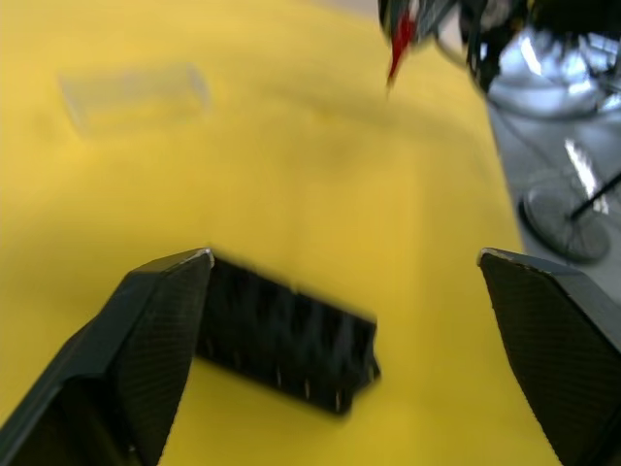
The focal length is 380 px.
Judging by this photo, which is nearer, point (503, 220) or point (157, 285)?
point (157, 285)

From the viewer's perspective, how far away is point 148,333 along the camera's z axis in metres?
0.06

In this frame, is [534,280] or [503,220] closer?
[534,280]

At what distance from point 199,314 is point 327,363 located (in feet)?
0.30

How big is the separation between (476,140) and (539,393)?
337mm

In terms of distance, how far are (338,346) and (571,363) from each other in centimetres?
11.4

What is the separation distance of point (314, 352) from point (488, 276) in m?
0.09

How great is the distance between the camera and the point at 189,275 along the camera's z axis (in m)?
0.08

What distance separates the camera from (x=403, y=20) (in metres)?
0.13

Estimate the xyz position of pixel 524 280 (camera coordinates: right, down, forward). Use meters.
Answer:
(0.047, 0.012, 0.080)

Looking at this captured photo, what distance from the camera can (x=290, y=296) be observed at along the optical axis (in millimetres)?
180

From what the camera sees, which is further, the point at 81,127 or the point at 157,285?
the point at 81,127

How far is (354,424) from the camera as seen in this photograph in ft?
0.57

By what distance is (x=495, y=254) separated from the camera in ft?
0.31

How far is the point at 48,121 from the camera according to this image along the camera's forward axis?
244 millimetres

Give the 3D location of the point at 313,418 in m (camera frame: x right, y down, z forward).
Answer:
(0.005, 0.086, 0.170)

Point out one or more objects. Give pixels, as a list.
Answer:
- clear cover [134, 93]

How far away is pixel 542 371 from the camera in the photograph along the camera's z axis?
73mm
